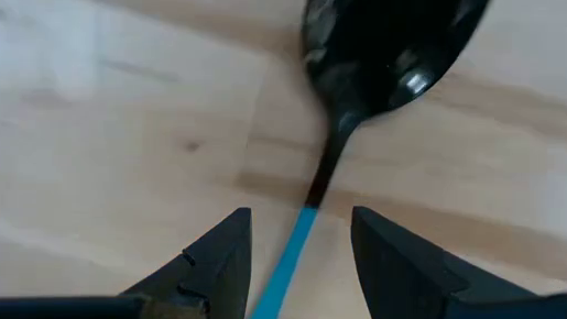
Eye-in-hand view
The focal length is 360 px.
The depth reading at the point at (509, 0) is 0.099 m.
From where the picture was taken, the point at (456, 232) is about 0.122 m away.
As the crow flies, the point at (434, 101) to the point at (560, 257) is 0.073 m.
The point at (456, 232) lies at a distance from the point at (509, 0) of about 0.072 m.
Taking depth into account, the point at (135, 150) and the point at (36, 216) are 0.046 m apart.
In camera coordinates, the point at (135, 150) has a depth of 0.114 m.
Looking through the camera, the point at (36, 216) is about 0.122 m away.
